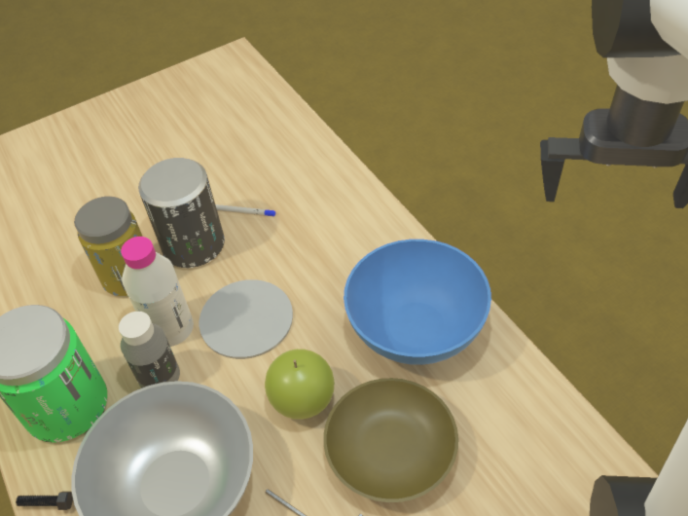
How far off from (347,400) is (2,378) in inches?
12.14

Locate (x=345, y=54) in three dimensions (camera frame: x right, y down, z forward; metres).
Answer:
(0.006, -0.671, 2.529)

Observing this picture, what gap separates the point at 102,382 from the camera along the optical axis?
763 millimetres

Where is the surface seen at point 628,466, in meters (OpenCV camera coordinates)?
(0.254, 0.187, 0.697)

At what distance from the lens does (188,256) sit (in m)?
0.857

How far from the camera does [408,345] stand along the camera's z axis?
0.788m

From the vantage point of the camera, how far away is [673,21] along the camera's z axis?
0.398 metres

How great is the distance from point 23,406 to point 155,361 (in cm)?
12.2

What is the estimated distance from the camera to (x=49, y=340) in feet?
2.225

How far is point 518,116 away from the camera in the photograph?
227.6 cm

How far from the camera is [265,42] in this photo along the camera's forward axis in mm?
2603

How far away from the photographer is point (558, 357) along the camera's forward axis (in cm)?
174.8

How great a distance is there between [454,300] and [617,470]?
22.5 centimetres

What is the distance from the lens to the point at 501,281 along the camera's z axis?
189.4 cm

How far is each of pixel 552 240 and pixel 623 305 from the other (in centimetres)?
24.4

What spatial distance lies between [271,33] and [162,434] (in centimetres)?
211.9

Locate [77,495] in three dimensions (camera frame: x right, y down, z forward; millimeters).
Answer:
(-230, 204, 661)

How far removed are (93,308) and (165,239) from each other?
11.2 cm
